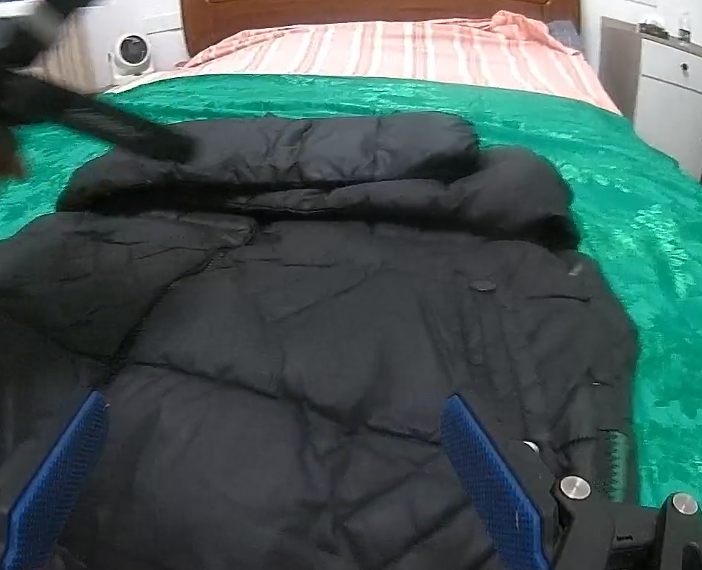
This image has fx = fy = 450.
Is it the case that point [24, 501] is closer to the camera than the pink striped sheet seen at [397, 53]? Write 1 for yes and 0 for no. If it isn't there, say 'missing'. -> 1
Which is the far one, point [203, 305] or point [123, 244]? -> point [123, 244]
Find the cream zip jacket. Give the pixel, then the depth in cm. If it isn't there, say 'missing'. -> missing
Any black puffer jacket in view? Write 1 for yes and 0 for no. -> 1
